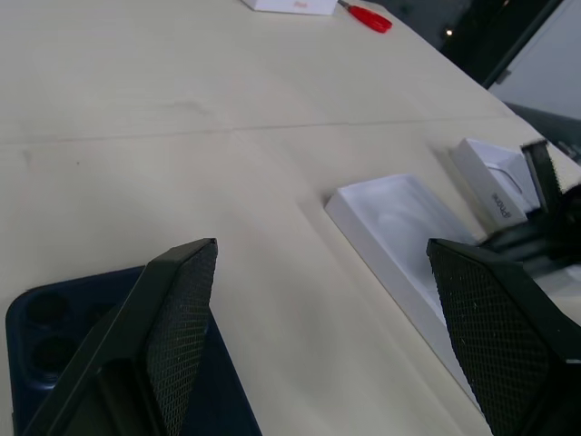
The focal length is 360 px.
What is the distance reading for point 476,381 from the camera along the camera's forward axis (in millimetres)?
77

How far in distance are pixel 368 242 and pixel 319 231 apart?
3.4cm

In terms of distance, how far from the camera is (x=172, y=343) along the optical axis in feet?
0.219

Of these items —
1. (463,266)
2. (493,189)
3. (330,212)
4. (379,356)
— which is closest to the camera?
(463,266)

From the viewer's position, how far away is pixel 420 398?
186 millimetres

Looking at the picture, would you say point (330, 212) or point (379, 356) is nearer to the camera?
point (379, 356)

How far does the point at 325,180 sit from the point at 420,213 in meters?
0.087

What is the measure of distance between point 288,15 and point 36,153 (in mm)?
456

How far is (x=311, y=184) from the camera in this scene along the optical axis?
0.279 metres

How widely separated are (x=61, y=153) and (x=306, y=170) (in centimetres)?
16.9

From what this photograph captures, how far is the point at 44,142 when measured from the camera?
8.40 inches

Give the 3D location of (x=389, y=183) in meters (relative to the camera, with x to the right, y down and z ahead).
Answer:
(0.083, -0.031, 0.297)

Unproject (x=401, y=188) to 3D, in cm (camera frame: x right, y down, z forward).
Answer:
(9.8, -2.7, 31.1)

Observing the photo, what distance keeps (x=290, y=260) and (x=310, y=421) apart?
0.090 metres

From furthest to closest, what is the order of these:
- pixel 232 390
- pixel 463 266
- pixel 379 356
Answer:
1. pixel 379 356
2. pixel 232 390
3. pixel 463 266

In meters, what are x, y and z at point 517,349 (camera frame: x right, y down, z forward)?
(0.041, 0.024, 0.064)

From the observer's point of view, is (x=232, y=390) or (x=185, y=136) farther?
(x=185, y=136)

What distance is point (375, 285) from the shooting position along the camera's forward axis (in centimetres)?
23.1

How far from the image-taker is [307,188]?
273 millimetres

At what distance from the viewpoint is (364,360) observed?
18.8cm

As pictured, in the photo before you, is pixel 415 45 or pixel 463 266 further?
pixel 415 45

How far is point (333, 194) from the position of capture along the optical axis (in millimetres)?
256

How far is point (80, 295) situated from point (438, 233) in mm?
254
